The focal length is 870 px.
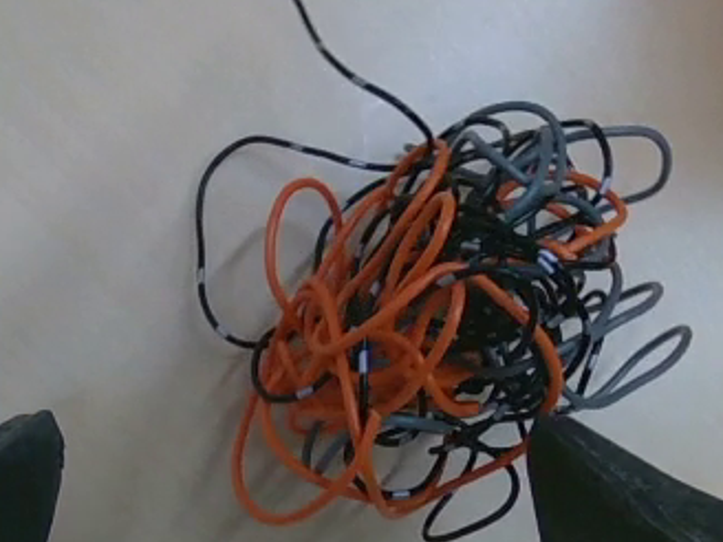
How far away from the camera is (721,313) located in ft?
0.673

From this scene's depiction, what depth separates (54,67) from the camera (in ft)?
0.595

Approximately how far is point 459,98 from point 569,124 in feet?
0.084

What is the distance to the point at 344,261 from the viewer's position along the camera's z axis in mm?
171

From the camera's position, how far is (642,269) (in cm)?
20.2

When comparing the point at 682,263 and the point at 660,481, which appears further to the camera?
the point at 682,263

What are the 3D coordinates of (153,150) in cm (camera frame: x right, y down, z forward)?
(-4.4, -2.5, 18.4)

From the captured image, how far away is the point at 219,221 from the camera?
0.185 meters

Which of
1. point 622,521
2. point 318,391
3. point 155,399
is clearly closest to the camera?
point 622,521

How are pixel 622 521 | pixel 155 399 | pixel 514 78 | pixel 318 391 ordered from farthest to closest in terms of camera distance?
pixel 514 78, pixel 155 399, pixel 318 391, pixel 622 521

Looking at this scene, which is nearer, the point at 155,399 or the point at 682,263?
the point at 155,399

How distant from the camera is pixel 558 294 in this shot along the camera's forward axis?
0.153m

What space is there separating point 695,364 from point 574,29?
82mm

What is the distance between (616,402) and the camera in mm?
198

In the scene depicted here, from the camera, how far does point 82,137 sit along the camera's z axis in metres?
0.181

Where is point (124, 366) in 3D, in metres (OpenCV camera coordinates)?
(-0.050, 0.020, 0.179)

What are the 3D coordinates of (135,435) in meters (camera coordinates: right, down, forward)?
(-0.048, 0.035, 0.178)

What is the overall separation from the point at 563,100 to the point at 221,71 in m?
0.077

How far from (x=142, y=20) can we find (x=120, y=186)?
1.40 inches

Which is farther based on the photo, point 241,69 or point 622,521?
point 241,69

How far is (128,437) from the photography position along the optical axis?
17.8cm

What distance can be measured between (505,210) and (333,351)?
0.127 feet

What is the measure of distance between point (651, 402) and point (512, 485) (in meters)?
0.038
